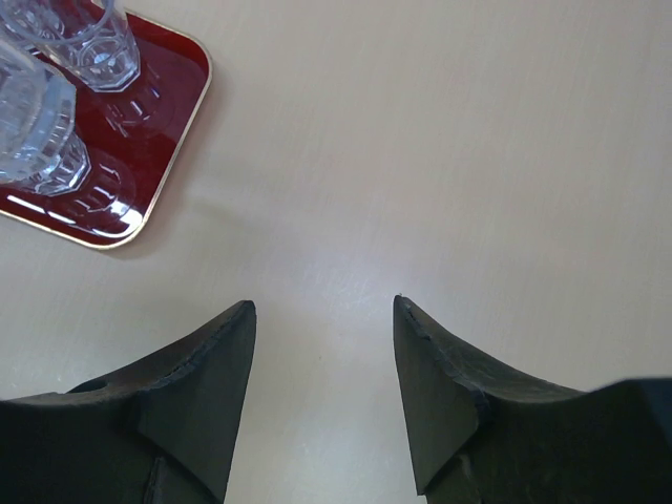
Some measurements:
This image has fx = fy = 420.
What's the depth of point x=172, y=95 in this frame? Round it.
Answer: Roughly 31 centimeters.
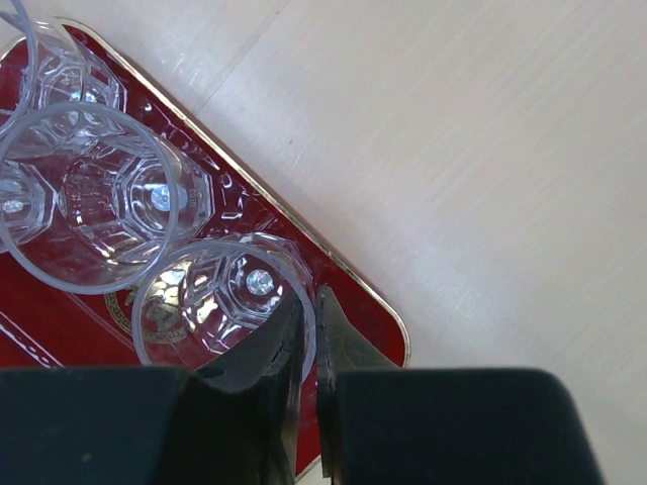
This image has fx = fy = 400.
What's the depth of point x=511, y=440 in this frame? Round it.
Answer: Roughly 3 centimeters.
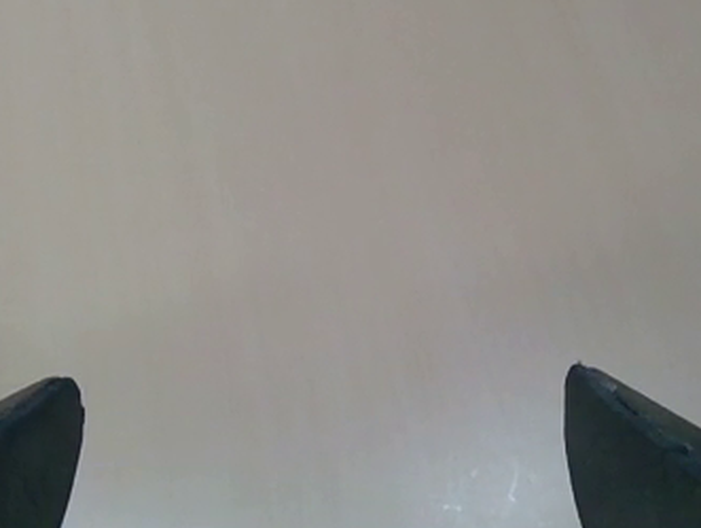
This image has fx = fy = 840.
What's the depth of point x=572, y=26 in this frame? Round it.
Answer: Roughly 44 centimeters.
